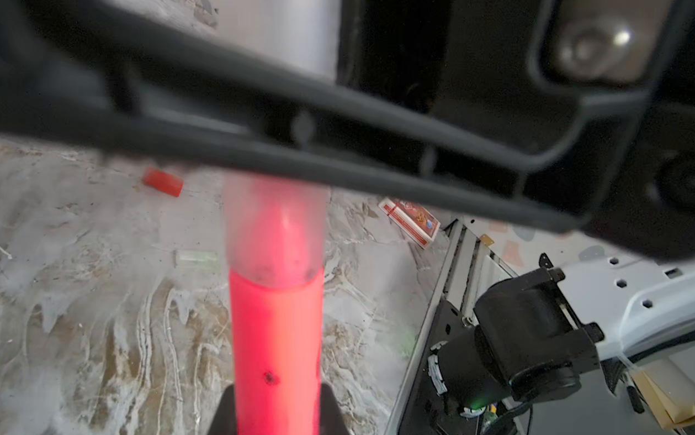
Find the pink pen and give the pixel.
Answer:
(277, 366)

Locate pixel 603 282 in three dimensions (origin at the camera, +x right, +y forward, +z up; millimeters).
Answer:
(201, 343, -47)

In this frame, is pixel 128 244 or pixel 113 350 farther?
pixel 128 244

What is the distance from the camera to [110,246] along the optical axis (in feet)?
0.928

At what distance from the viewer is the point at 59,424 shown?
0.675 feet

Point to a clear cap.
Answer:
(197, 258)

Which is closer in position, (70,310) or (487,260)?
(70,310)

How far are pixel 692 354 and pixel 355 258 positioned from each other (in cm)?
48.8

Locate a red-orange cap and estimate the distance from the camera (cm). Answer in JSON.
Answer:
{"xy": [162, 184], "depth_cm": 34.1}

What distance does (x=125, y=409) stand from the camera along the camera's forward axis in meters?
0.232

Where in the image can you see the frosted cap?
(277, 228)

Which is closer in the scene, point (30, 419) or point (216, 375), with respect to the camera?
point (30, 419)

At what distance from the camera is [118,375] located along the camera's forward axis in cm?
24.0

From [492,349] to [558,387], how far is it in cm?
5.0

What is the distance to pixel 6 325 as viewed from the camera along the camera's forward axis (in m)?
0.212

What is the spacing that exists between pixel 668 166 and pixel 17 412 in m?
0.296

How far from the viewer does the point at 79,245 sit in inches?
10.55

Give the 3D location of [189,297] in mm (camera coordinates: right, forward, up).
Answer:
(-136, 304, -63)

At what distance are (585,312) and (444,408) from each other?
0.501 ft

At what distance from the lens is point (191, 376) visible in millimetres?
271

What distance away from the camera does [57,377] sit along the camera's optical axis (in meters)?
0.216
